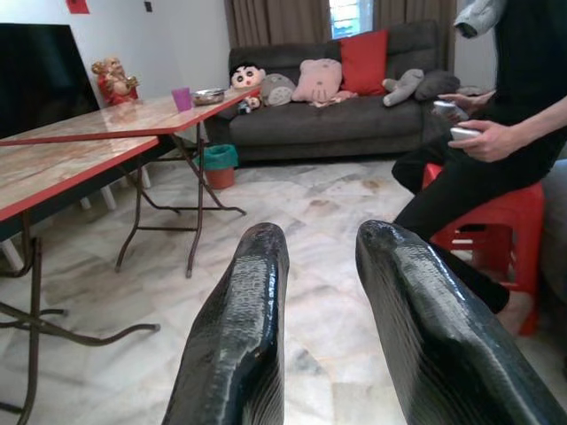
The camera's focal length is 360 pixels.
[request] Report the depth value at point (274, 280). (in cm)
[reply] 6.7 cm.
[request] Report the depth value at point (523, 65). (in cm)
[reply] 84.6 cm.
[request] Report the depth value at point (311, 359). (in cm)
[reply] 111.6 cm.
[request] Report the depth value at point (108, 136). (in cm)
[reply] 119.1 cm.
